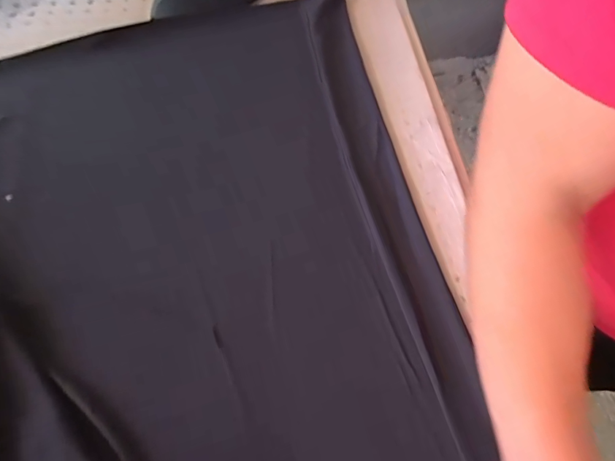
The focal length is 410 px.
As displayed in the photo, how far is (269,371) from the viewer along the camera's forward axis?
40.4cm

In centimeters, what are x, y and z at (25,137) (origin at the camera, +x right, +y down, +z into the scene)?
(-31.9, -11.1, 52.9)

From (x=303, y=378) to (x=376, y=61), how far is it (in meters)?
0.427

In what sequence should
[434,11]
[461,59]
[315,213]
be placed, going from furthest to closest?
[461,59], [434,11], [315,213]

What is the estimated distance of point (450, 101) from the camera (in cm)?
156.7

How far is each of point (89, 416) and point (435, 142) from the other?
43.7cm

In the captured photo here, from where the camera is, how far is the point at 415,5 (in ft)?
4.466

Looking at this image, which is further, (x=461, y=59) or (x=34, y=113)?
(x=461, y=59)

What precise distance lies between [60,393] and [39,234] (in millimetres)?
181

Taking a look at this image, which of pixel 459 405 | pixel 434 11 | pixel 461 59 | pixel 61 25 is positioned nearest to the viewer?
pixel 459 405

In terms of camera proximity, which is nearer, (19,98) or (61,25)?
(19,98)

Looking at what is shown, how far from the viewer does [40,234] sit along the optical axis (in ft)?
1.606

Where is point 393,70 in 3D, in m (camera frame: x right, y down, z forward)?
(0.126, -0.227, 0.551)

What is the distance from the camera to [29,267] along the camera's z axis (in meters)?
0.469

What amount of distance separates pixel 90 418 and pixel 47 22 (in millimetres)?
544

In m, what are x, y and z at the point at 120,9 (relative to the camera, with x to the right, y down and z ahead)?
(-0.268, -0.329, 0.636)

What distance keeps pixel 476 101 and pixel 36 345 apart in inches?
62.25

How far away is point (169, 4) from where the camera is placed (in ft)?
1.956

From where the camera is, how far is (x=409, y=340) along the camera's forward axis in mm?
392

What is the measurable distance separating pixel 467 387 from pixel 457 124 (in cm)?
139.7

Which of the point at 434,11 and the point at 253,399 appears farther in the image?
the point at 434,11

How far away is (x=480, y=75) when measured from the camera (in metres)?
1.531

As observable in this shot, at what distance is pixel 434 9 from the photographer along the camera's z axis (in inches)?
54.76
